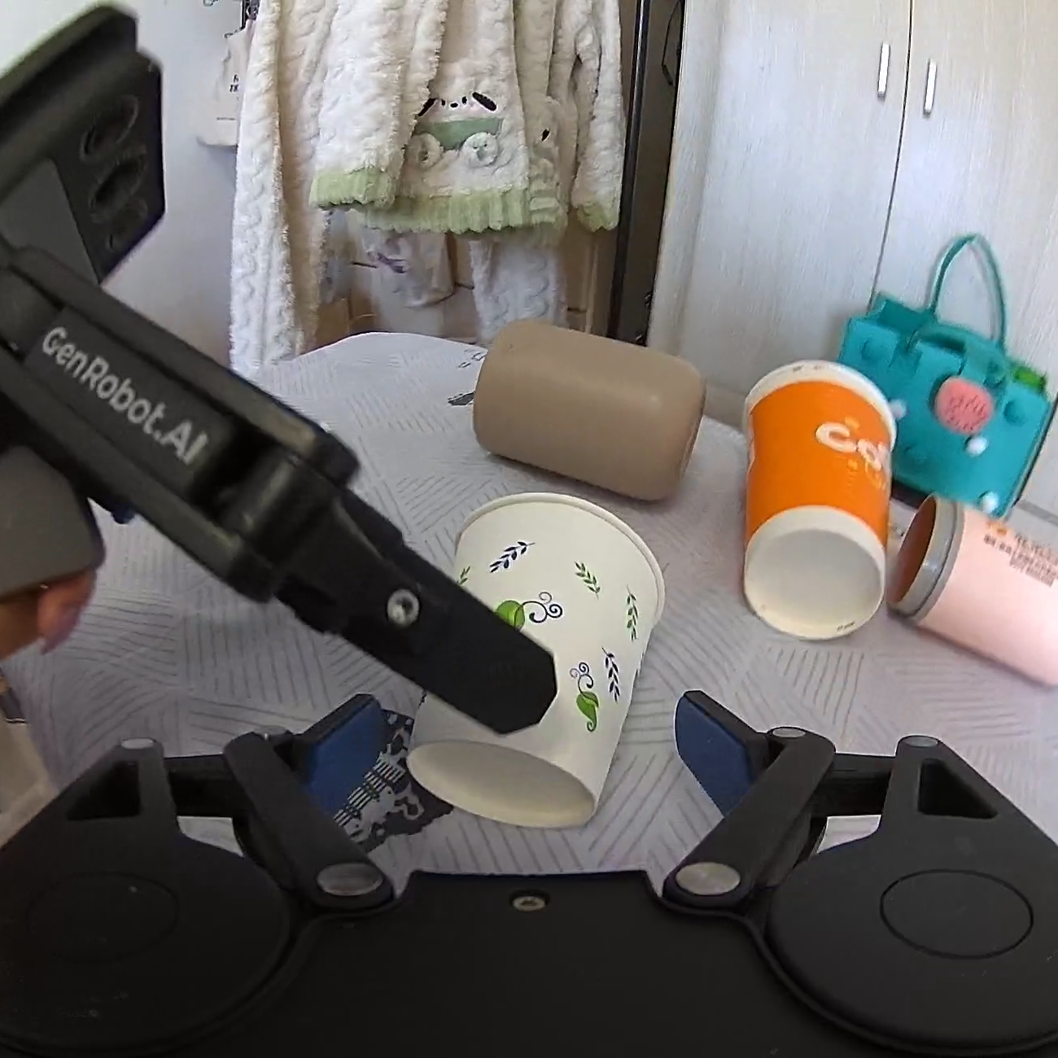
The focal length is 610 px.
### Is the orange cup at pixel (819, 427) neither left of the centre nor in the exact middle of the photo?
yes

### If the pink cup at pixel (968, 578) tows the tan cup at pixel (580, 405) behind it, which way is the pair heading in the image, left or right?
right

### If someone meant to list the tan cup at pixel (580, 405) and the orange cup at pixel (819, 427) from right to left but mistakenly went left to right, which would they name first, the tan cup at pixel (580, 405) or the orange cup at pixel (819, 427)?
the tan cup

